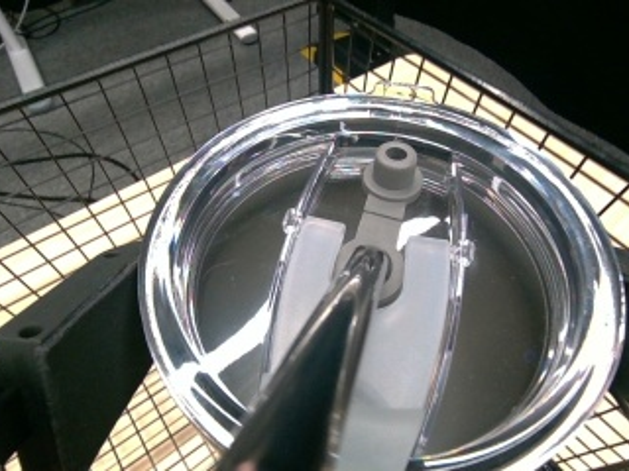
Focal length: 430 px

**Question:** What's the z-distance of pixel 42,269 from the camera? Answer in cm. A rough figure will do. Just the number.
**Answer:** 29

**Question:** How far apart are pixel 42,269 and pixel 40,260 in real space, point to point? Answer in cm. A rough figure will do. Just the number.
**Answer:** 1

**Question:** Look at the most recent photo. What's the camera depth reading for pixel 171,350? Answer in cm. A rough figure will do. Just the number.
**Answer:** 7

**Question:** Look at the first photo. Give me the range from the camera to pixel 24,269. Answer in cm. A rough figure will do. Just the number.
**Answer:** 29

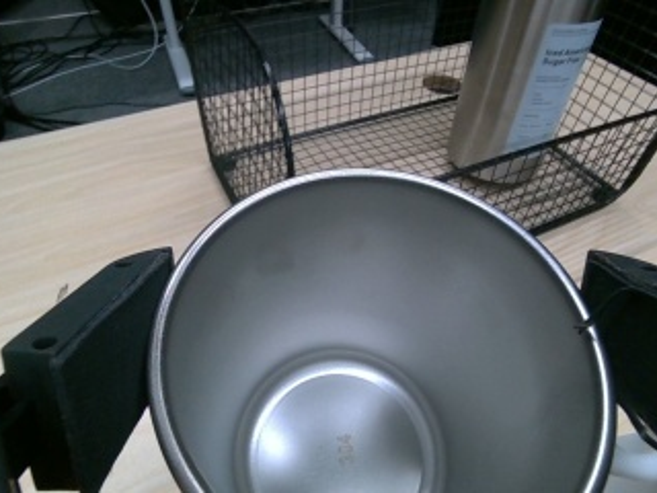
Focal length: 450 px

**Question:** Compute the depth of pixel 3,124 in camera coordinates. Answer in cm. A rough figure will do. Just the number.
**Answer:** 149

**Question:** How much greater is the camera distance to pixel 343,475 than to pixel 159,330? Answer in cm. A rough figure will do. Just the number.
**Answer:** 2

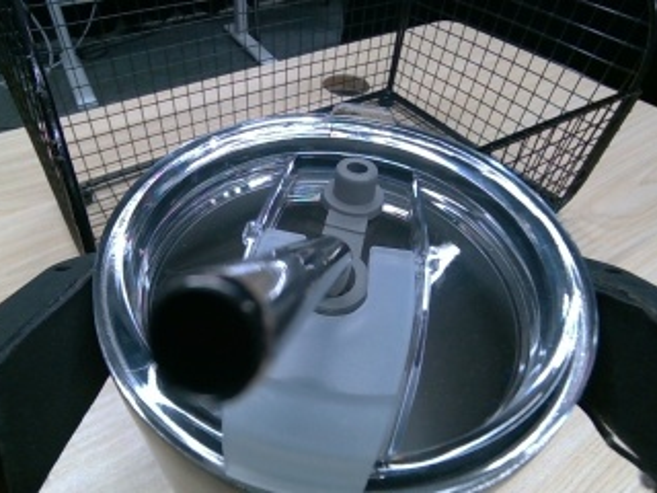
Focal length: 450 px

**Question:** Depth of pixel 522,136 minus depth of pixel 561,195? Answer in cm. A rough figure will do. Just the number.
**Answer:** -12

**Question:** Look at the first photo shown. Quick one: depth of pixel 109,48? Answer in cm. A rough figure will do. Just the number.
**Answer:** 159

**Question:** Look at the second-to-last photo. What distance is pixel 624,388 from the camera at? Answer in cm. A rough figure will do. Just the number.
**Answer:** 8

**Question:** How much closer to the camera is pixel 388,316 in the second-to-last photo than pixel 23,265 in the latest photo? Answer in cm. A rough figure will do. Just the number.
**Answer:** 15

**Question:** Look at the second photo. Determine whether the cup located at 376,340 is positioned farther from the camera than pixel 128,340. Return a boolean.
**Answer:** true

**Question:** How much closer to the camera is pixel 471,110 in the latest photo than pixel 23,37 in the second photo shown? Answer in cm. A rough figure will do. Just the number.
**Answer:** 150

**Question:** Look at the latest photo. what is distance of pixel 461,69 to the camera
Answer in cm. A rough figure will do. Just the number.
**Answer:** 53

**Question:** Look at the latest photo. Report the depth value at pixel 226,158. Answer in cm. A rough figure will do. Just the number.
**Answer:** 11

